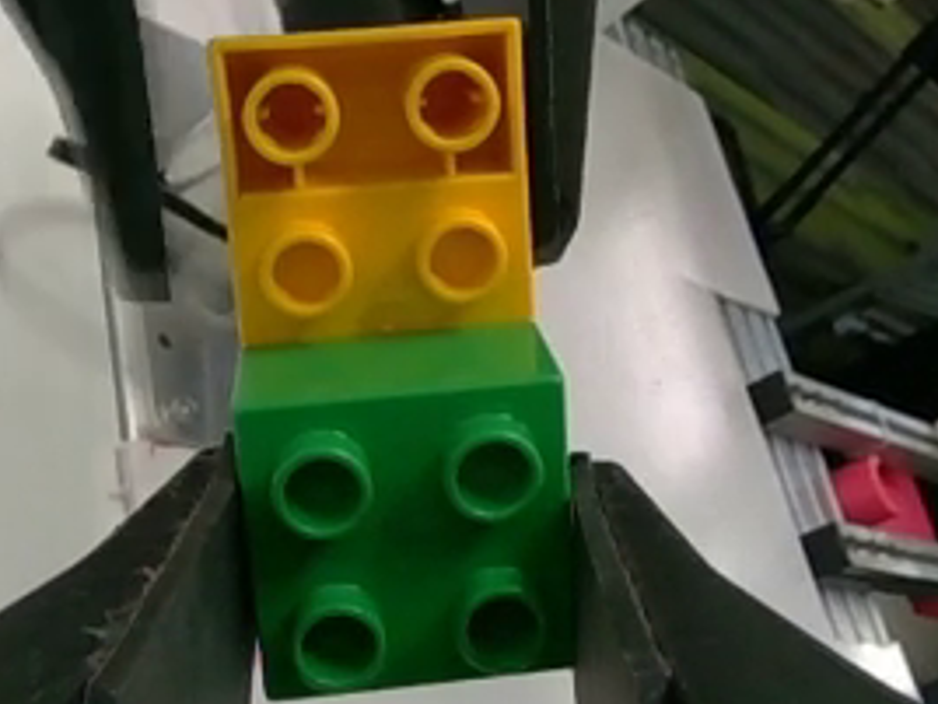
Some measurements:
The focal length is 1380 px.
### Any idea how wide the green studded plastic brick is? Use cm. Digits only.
3.0

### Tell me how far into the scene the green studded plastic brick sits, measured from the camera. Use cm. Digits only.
13.0

